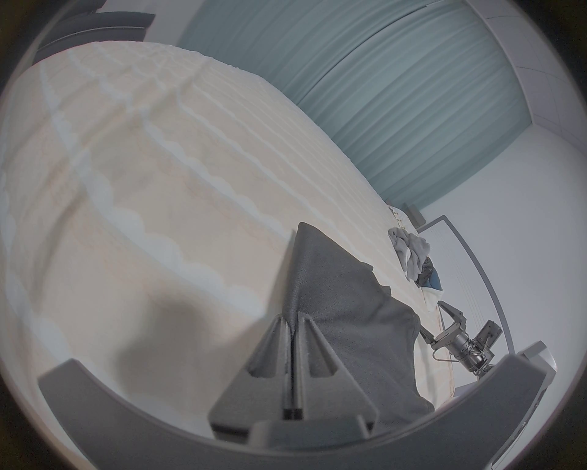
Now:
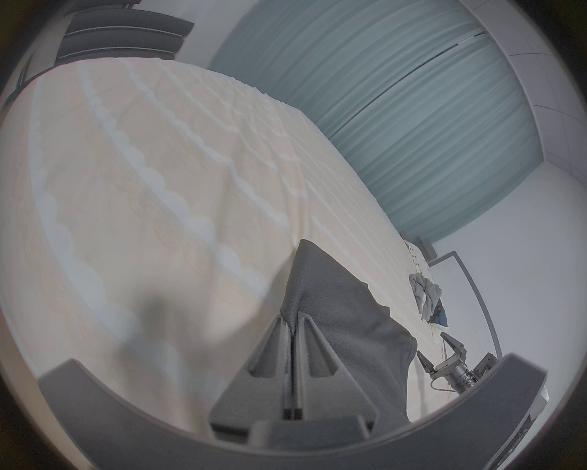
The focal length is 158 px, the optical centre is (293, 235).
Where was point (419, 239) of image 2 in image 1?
[406, 206]
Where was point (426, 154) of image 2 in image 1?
[404, 114]
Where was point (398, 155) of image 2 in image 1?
[374, 115]
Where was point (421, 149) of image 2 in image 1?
[398, 108]
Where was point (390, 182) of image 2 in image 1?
[368, 145]
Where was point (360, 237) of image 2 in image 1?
[289, 153]
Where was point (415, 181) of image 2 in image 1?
[395, 142]
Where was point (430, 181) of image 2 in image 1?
[411, 142]
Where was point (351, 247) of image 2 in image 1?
[256, 146]
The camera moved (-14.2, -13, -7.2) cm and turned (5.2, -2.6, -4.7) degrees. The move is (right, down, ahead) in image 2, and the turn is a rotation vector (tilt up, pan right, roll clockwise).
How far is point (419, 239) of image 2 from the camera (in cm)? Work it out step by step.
Same point in image 1: (406, 206)
Lens distortion: too large to triangulate
Estimated depth ≈ 158.9 cm
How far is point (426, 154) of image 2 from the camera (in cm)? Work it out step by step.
Same point in image 1: (404, 114)
Lens distortion: too large to triangulate
Estimated depth ≈ 107.9 cm
